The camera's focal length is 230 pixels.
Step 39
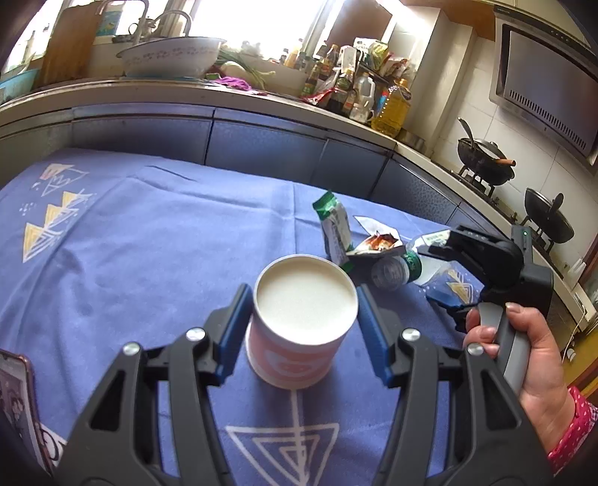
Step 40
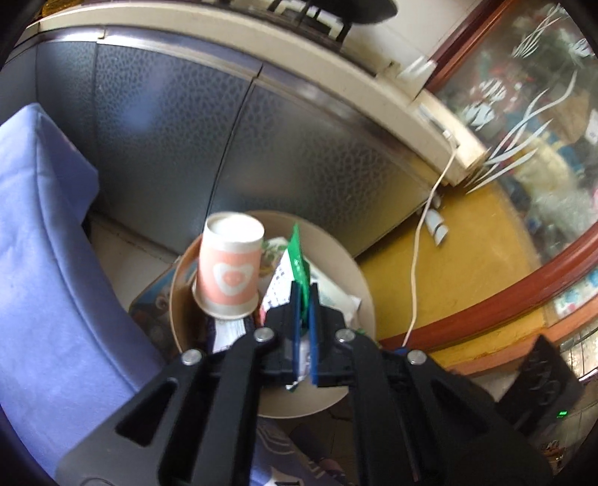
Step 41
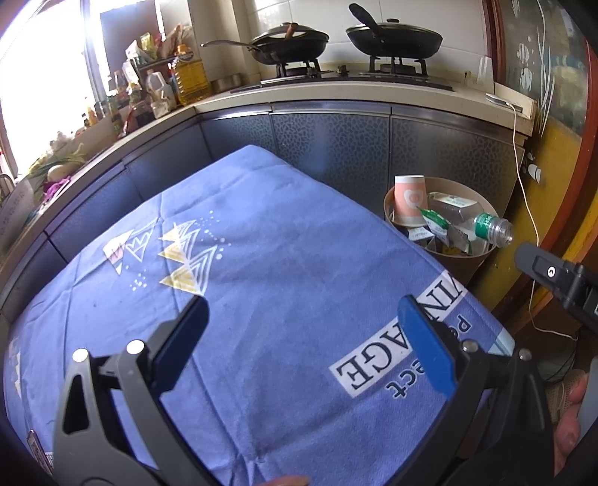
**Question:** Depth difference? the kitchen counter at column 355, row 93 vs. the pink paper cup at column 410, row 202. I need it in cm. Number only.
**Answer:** 13.4

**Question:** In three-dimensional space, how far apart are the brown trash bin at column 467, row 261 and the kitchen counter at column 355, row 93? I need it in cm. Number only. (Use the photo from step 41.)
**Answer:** 45.9

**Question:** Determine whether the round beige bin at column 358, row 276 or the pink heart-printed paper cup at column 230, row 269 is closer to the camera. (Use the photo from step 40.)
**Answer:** pink heart-printed paper cup

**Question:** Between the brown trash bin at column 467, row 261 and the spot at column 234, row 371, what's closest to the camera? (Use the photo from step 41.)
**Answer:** spot at column 234, row 371

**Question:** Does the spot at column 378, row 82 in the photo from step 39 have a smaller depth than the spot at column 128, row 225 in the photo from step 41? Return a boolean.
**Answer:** false

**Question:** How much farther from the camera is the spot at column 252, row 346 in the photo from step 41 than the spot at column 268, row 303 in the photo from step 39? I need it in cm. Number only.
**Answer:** 8.9

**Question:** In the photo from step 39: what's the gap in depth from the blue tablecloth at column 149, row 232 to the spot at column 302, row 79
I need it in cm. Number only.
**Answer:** 78.7

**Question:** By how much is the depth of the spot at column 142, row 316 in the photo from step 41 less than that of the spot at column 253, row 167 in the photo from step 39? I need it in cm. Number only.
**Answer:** 42.3

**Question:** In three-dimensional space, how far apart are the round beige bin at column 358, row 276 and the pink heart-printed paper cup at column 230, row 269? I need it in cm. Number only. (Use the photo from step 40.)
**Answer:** 15.4

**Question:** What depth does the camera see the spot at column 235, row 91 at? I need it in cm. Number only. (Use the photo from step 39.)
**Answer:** 49.7

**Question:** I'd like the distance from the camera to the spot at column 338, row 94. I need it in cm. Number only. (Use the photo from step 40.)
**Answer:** 26.6

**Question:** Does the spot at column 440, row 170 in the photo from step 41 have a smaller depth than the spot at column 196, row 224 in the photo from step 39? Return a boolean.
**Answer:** false

